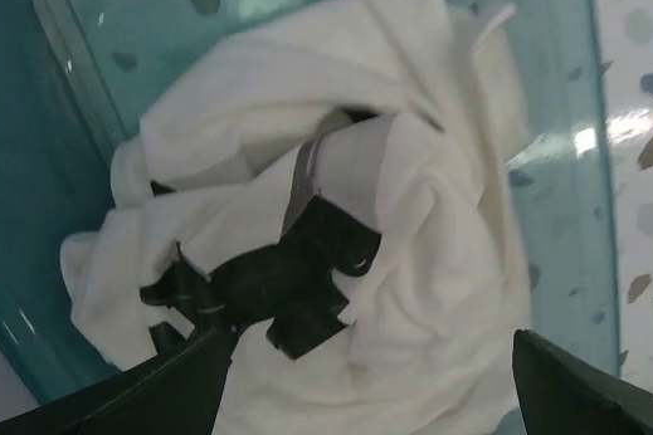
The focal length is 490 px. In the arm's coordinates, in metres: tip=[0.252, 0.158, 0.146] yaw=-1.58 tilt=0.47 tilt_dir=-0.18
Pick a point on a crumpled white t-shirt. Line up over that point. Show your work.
Crumpled white t-shirt: pixel (413, 267)
Where the gripper would land: (360, 255)
Error right in the image ≈ 0.024 m
Error up in the image ≈ -0.009 m
Image right, in the arm's axes = (cos(yaw), sin(yaw)) = (cos(-1.58), sin(-1.58)) = (-0.009, -1.000)
Image up, in the arm's axes = (-sin(yaw), cos(yaw)) = (1.000, -0.009)
Move = error right * image right + error up * image up = 0.024 * (-0.009, -1.000) + (-0.009) * (1.000, -0.009) = (-0.009, -0.024) m
New position = tip + move = (0.252, 0.158) + (-0.009, -0.024) = (0.243, 0.134) m
Length of the move = sqrt((-0.009)^2 + (-0.024)^2) = 0.026 m
Lined up to begin with (within 0.02 m)? 0.026 >= 0.02, so no
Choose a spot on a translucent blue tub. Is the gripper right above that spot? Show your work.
Translucent blue tub: pixel (559, 92)
Where the gripper would land: (360, 255)
Error right in the image ≈ 0.110 m
Error up in the image ≈ 0.064 m
Image right, in the arm's axes = (cos(yaw), sin(yaw)) = (cos(-1.58), sin(-1.58)) = (-0.009, -1.000)
Image up, in the arm's axes = (-sin(yaw), cos(yaw)) = (1.000, -0.009)
Move = error right * image right + error up * image up = 0.110 * (-0.009, -1.000) + 0.064 * (1.000, -0.009) = (0.063, -0.111) m
New position = tip + move = (0.252, 0.158) + (0.063, -0.111) = (0.315, 0.047) m
Length of the move = sqrt(0.063^2 + (-0.111)^2) = 0.128 m
Lined up (within 0.02 m)? 0.128 >= 0.02, so no
